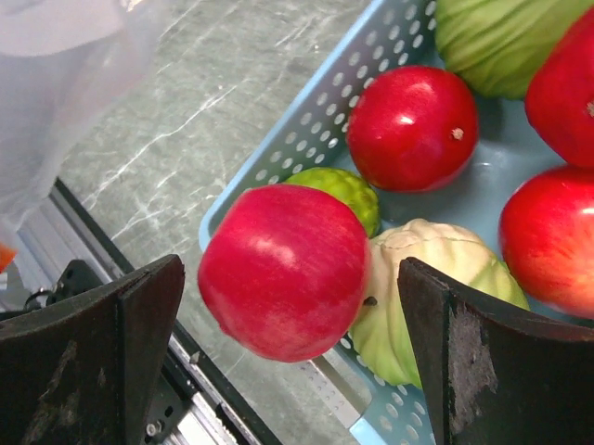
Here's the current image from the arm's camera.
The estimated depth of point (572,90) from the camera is 14.1 centimeters.
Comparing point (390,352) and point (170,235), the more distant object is point (170,235).
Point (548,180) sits 17.7 centimeters from the camera.
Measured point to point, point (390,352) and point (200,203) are 22.1 centimeters apart.
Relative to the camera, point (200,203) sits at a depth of 33.4 centimeters.
